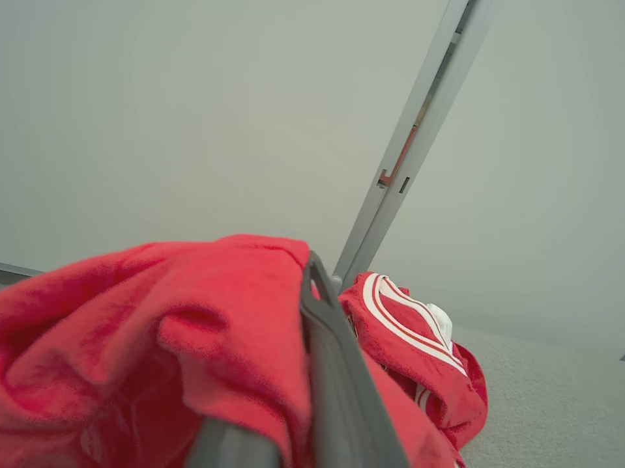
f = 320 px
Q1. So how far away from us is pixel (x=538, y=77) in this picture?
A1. 590mm

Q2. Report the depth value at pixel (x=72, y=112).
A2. 515mm

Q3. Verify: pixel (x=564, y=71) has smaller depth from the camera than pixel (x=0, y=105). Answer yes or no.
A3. no

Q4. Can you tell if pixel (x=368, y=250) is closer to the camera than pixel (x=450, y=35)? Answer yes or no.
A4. no

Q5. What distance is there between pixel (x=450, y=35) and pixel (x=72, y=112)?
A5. 666mm

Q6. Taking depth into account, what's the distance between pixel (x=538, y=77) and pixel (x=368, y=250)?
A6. 446mm

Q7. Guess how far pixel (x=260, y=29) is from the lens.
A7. 502mm

